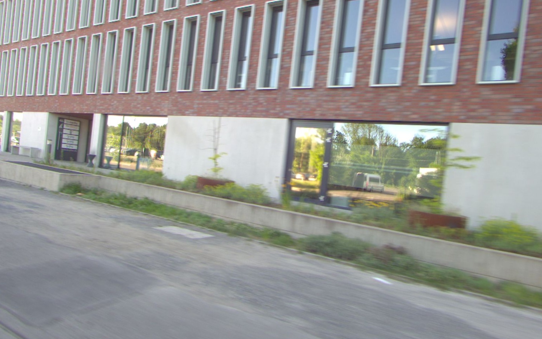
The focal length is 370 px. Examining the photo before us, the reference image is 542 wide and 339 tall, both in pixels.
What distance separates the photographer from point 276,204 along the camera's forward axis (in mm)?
10696

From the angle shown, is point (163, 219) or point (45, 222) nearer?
point (45, 222)

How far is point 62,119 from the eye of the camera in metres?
21.8

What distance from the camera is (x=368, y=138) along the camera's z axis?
17352 millimetres

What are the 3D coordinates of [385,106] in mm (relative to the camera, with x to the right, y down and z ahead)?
(3220, -1693, 10504)

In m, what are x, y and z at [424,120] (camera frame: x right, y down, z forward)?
(4.09, -1.25, 9.93)

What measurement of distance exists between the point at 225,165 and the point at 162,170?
11.1ft

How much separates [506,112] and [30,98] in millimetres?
24608

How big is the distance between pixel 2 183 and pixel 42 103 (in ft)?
33.6

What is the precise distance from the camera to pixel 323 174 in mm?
11616

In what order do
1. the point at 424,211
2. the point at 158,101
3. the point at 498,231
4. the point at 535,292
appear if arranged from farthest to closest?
1. the point at 158,101
2. the point at 424,211
3. the point at 498,231
4. the point at 535,292

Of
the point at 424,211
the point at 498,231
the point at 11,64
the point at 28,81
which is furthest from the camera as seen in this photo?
the point at 11,64

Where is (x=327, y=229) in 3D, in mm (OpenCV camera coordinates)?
(1222, 1250, 8019)

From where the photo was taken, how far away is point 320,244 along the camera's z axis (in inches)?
285

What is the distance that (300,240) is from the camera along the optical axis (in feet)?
27.5

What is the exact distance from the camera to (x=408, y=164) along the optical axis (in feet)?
33.9

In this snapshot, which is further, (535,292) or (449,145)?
(449,145)

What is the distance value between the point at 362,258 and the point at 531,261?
2677mm

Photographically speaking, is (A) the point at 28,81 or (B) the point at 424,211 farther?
(A) the point at 28,81

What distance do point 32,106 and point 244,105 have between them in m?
16.3

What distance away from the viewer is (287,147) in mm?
12414

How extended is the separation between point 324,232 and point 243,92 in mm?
6977

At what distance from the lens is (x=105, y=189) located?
41.2 feet
